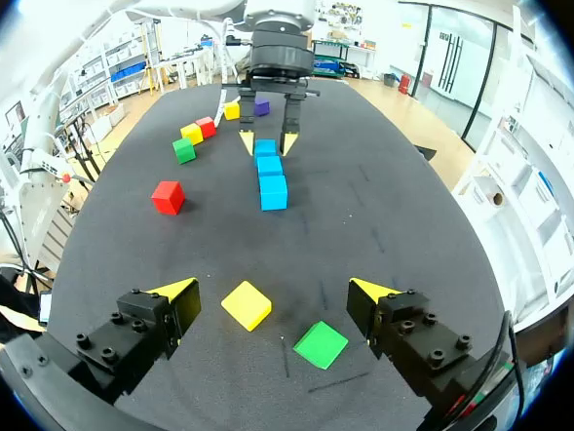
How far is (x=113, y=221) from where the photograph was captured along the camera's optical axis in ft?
0.731

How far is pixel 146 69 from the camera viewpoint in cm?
249.0

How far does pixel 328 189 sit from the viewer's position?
0.902 ft

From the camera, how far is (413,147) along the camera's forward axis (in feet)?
1.209

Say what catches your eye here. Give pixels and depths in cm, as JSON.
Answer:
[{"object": "yellow cube", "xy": [247, 305], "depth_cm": 14.9}]

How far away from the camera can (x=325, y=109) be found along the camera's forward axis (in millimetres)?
443

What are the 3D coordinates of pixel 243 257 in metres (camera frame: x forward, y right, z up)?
(0.208, -0.045, -0.044)

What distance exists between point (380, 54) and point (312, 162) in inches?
197.12

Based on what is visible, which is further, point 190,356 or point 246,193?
point 246,193

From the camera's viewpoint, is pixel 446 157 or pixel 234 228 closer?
pixel 234 228

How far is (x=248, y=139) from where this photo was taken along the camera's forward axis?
10.62 inches

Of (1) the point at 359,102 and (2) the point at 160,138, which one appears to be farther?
(1) the point at 359,102

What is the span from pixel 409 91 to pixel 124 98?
6.247 m

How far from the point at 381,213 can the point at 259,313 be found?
0.197 metres

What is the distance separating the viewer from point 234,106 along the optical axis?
1.255 ft

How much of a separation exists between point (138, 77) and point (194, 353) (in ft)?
15.812

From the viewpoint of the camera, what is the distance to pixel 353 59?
11.042ft

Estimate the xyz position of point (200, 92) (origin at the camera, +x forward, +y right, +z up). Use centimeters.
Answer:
(53.3, -27.7, 39.5)
